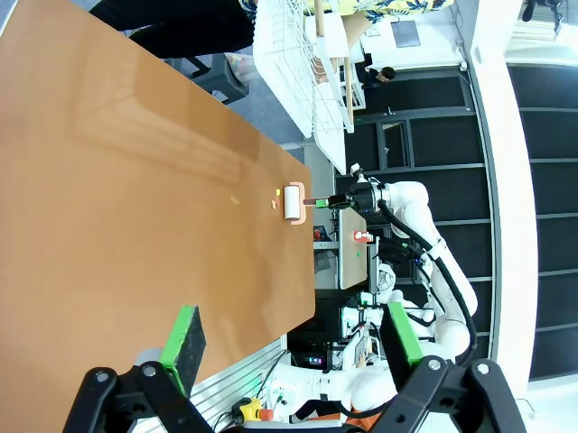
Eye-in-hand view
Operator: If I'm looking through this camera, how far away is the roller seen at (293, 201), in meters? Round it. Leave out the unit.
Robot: 1.02
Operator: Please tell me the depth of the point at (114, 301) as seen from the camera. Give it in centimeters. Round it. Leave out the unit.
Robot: 40
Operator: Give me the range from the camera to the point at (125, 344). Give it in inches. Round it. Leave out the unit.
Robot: 16
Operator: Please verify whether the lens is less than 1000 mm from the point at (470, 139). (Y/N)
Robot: N
